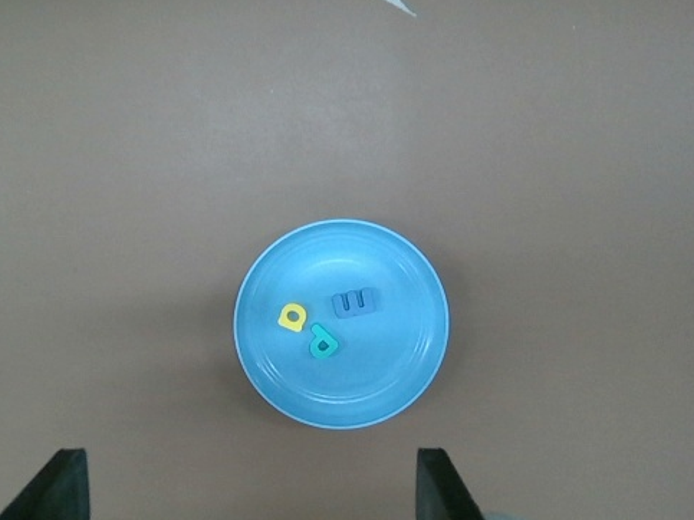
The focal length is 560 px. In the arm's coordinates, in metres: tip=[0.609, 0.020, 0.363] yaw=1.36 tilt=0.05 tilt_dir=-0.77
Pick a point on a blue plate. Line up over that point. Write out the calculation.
Blue plate: at (400, 381)
Where the gripper would land: (288, 266)
Error right in the image ≈ 0.103 m
Error up in the image ≈ -0.110 m
Image right, in the arm's axes = (cos(yaw), sin(yaw)) = (cos(1.36), sin(1.36)) = (0.209, 0.978)
Image up, in the arm's axes = (-sin(yaw), cos(yaw)) = (-0.978, 0.209)
Move = error right × image right + error up × image up = 0.103 × (0.209, 0.978) + (-0.110) × (-0.978, 0.209) = (0.129, 0.078) m
Target = tip + move = (0.609, 0.020) + (0.129, 0.078) = (0.738, 0.098) m
Length of the move = √(0.129² + 0.078²) = 0.151 m
Lined up before the move (within 0.02 m)? 0.151 ≥ 0.02, so no
